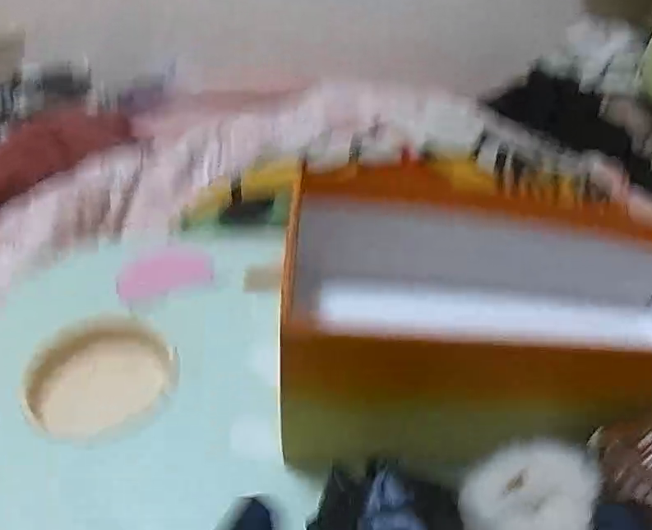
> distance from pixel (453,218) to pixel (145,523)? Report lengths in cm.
About 20.8 cm.
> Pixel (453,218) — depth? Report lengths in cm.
About 26.4 cm.
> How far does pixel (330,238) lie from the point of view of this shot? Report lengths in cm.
About 25.9 cm.
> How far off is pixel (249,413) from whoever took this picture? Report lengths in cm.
About 20.3 cm.
